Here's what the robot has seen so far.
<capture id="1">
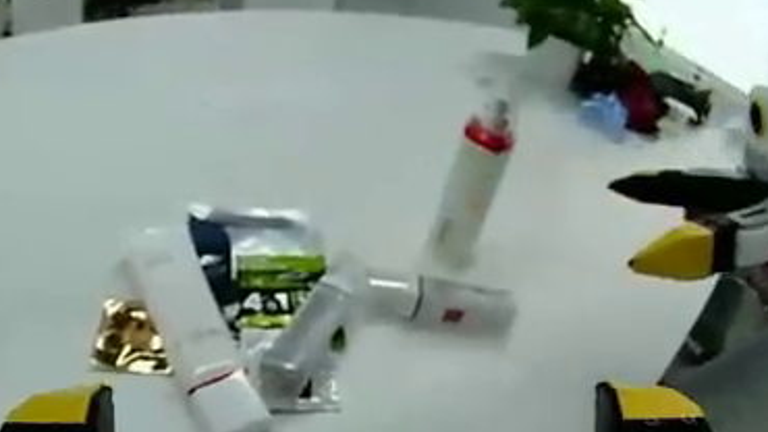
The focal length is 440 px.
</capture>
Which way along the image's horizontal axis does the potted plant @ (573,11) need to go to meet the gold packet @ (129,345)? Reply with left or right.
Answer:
Left.
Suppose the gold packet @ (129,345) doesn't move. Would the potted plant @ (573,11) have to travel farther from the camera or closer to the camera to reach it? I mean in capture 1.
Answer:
Closer.
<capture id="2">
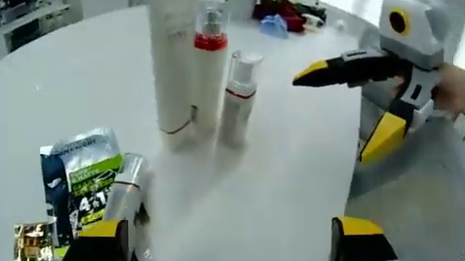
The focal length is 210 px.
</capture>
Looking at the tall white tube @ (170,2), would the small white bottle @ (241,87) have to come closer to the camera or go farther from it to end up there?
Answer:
Closer.
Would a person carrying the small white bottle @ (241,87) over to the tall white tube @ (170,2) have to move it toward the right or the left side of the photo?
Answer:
Left.
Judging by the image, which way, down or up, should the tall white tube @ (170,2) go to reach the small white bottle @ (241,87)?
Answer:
Down.
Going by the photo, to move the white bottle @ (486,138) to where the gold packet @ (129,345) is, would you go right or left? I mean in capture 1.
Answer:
Left.
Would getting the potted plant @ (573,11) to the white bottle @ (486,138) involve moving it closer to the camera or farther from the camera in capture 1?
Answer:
Closer.
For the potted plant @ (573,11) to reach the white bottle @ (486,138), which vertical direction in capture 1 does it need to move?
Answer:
Down.
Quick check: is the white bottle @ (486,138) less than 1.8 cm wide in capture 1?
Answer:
Nope.
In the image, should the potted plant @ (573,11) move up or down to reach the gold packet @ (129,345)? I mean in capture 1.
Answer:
Down.
